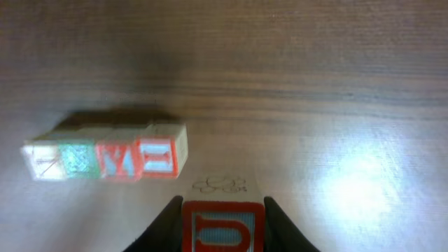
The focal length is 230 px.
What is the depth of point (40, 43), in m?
0.17
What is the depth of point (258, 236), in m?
0.07
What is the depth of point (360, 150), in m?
0.17
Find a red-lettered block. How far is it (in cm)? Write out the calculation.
Location: (222, 206)
Edges: (182, 213), (264, 213)
Span in pixels = 264 - 182 = 82 px
True span ≈ 2.6 cm
Depth = focal length × true span / span in pixels = 230 × 2.6 / 82 = 7.3 cm
